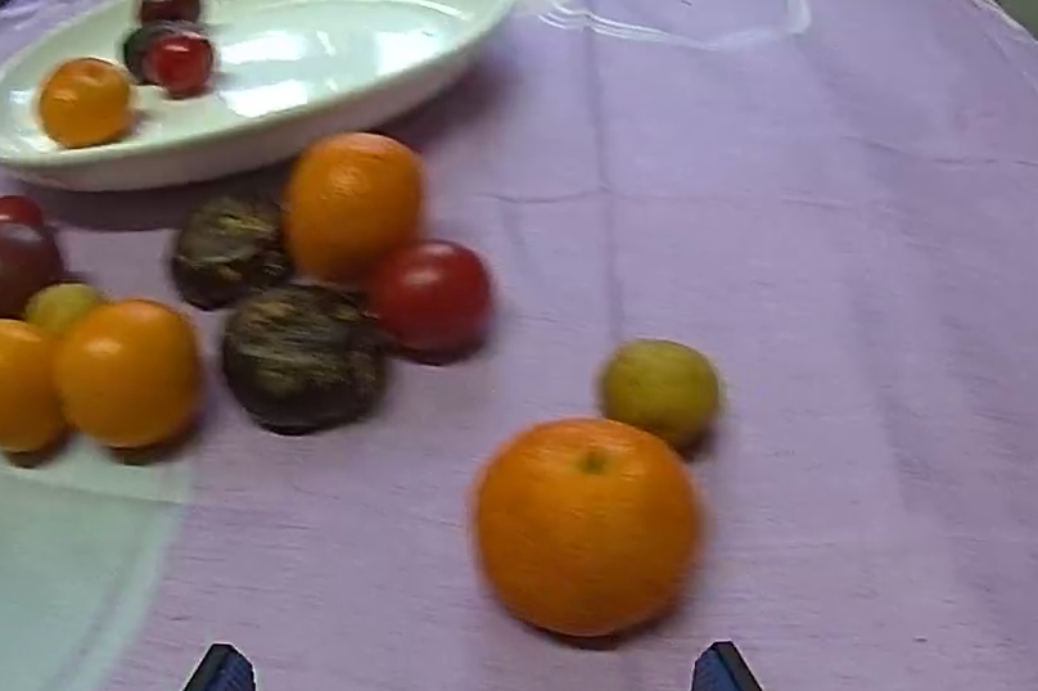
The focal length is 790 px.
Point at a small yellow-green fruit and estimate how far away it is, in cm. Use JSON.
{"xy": [659, 391], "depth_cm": 16.8}
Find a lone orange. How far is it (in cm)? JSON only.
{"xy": [586, 527], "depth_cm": 13.5}
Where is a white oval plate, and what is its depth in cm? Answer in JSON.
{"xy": [370, 14], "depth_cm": 36.1}
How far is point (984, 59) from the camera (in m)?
0.313
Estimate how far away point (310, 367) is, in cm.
18.1
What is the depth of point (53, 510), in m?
0.184
